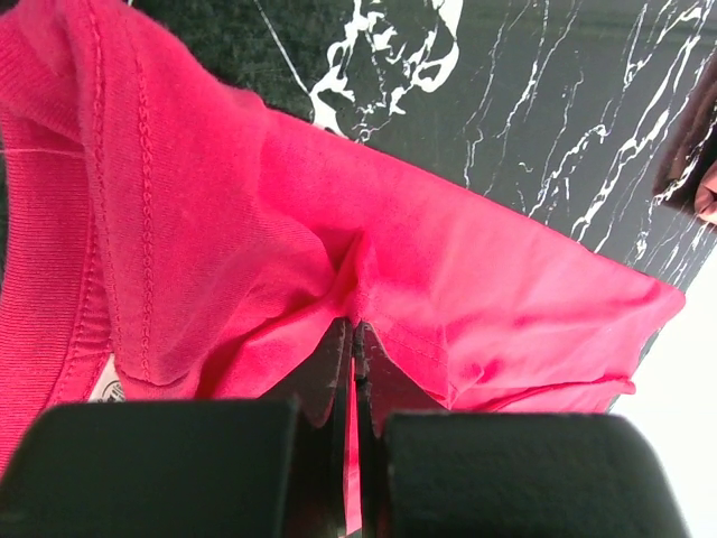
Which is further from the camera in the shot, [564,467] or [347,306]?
[347,306]

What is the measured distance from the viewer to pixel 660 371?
0.636 meters

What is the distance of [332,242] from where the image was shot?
0.156m

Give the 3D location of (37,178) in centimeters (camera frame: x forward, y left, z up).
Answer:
(9.6, 7.2, 2.1)

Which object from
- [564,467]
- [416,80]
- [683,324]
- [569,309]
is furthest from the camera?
[683,324]

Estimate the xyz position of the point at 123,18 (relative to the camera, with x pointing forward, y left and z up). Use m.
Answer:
(0.085, 0.047, 0.050)

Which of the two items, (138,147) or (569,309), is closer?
(138,147)

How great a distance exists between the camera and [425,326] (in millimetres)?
205

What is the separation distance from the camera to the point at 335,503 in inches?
2.70

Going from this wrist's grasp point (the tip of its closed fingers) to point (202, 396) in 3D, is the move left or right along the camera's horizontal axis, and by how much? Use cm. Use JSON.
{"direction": "left", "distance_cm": 5.0}

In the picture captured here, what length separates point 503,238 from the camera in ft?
0.744

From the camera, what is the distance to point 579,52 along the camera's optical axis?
20.2 cm

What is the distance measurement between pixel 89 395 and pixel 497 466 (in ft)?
0.431

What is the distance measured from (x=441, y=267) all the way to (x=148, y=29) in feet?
0.486

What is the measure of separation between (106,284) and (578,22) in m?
0.214

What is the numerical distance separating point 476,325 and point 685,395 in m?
0.556

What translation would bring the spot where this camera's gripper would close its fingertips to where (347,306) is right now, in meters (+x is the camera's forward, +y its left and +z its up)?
(0.013, 0.003, 0.007)

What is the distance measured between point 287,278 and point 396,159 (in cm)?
5.9

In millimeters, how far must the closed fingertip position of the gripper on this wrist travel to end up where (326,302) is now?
18

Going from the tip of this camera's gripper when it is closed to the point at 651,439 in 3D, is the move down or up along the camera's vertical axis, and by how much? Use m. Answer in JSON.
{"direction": "down", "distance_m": 0.232}

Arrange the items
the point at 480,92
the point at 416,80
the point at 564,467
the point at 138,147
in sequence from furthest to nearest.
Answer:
the point at 480,92, the point at 416,80, the point at 138,147, the point at 564,467

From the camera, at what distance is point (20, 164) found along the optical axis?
0.094 m

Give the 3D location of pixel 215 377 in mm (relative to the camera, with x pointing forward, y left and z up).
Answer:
(146, 48, -35)

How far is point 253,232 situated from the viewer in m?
0.117

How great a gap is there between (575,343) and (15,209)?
0.384 metres

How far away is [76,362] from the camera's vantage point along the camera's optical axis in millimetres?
119
